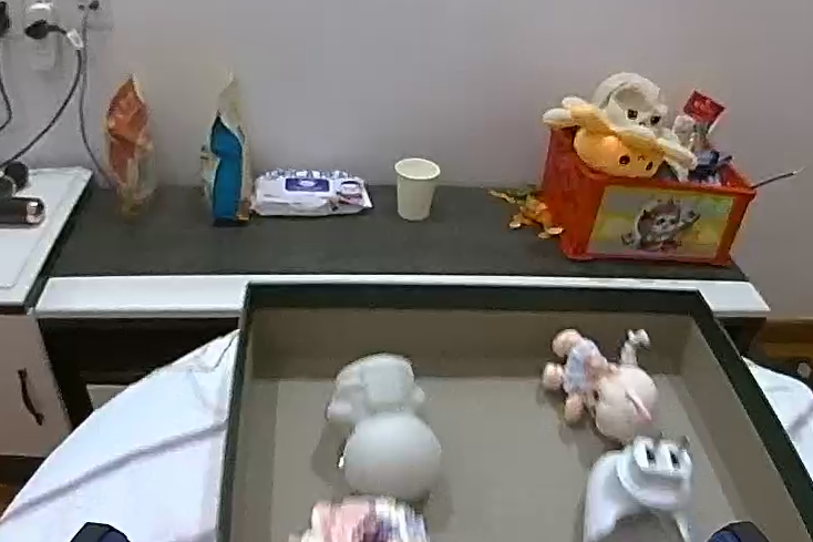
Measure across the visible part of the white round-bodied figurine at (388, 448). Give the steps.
Physical span ≈ 7.2 cm
Endpoints: (359, 359), (405, 500)
Span in the image = √((405 - 359)² + (500 - 359)²) = 148 px
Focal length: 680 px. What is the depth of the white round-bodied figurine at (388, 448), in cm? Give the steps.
Distance = focal length · physical span / span in the image = 680 · 7.2 / 148 = 33.1 cm
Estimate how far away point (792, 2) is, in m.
1.086
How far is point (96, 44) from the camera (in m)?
1.005
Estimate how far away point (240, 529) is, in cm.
29.7
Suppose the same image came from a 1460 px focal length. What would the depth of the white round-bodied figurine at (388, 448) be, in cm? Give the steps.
Distance = focal length · physical span / span in the image = 1460 · 7.2 / 148 = 71.0 cm
